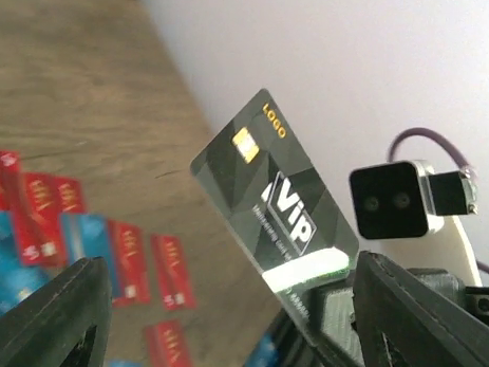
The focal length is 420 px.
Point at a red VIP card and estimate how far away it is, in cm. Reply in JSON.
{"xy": [170, 262], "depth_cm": 47.9}
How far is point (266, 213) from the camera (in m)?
0.15
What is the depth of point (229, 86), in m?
0.82
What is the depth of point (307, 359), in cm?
61.0
